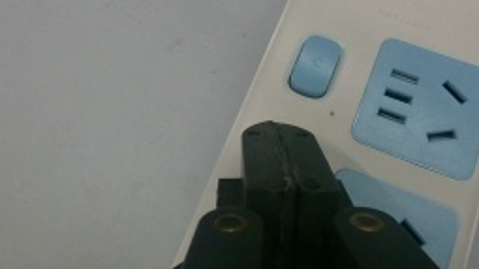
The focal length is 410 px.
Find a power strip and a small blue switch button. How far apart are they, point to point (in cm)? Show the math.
Power strip: pixel (386, 74), depth ≈ 11.6 cm
Small blue switch button: pixel (320, 53), depth ≈ 11.8 cm
Gap across the image ≈ 2.0 cm
Depth gap = 11.8 - 11.6 = 0.2 cm
Distance = √(gap across the image² + depth gap²) = √(2.0² + 0.2²) = 2.0 cm
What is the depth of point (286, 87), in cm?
11.8
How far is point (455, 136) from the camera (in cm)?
11.0
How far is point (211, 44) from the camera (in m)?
0.155
